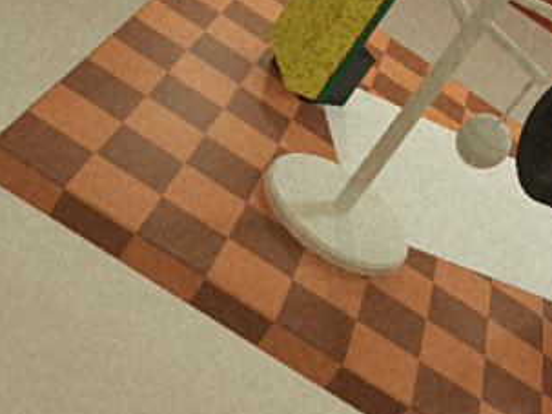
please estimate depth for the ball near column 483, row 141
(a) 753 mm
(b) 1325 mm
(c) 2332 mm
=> a
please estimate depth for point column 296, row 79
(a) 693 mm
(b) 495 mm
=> a
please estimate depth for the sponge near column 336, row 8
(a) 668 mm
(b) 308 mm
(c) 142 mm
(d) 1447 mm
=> a
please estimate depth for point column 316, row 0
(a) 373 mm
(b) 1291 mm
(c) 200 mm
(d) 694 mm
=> d
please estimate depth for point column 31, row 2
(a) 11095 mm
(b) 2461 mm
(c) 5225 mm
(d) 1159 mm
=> b
